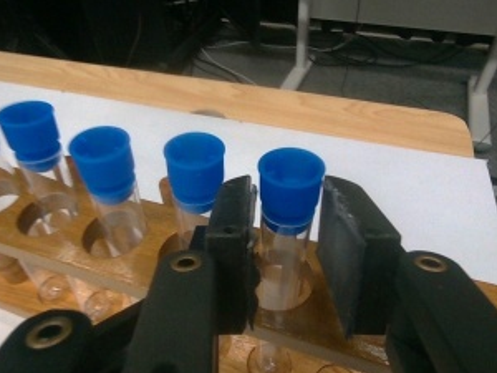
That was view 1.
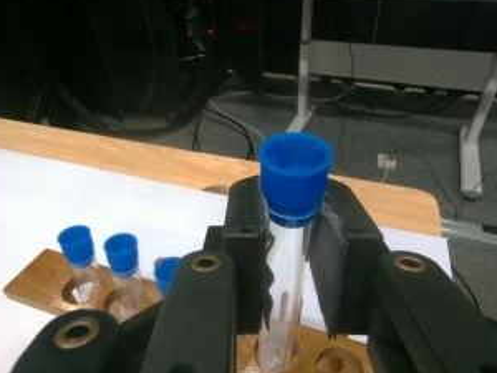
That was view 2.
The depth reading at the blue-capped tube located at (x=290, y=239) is 8.7 cm.
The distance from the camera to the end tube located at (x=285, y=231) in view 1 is 8.4 cm.
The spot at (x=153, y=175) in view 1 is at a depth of 27.8 cm.
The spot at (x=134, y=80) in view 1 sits 43.3 cm from the camera.
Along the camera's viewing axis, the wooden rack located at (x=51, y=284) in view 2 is 21.4 cm out.
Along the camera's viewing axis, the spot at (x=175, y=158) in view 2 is 50.5 cm out.
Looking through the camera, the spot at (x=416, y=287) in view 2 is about 6.1 cm away.
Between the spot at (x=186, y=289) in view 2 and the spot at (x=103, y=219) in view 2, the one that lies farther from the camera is the spot at (x=103, y=219) in view 2.
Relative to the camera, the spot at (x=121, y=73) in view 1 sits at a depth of 44.9 cm.
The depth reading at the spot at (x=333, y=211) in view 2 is 8.1 cm.
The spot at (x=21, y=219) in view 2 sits 39.1 cm from the camera.
